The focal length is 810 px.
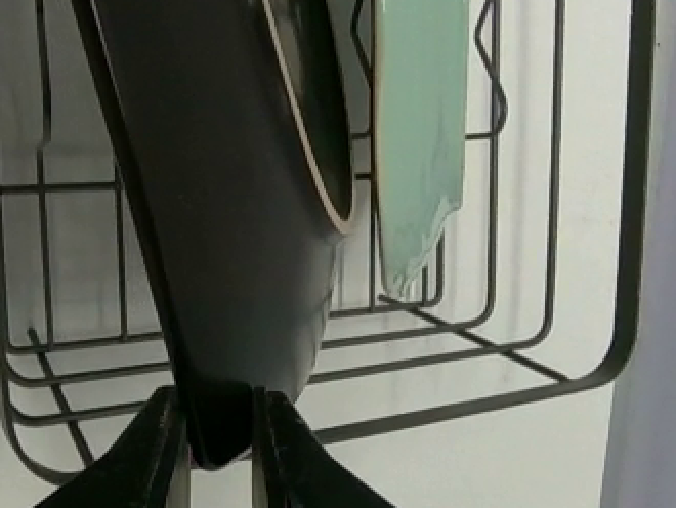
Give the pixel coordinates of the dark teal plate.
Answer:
(300, 11)

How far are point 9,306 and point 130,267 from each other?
52mm

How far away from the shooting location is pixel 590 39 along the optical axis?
47.0 cm

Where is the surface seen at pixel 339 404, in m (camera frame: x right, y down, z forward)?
(0.000, 0.074, 0.398)

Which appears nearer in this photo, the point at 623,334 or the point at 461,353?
the point at 461,353

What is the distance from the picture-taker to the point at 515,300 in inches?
18.03

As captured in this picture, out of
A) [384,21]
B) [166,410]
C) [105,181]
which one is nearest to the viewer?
[166,410]

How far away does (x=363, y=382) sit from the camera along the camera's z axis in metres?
0.405

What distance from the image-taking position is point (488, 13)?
1.402 feet

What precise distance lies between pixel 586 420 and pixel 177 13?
0.441m

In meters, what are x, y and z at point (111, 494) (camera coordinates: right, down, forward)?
(-0.026, 0.027, 0.088)

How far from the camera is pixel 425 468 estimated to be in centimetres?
43.4

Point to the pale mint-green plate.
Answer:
(420, 52)

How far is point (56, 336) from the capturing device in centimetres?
31.5

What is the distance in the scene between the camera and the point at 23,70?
11.76 inches

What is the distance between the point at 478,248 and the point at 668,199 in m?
0.159

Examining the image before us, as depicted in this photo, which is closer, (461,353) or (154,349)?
(154,349)

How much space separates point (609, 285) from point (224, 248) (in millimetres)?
411

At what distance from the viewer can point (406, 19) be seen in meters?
0.239
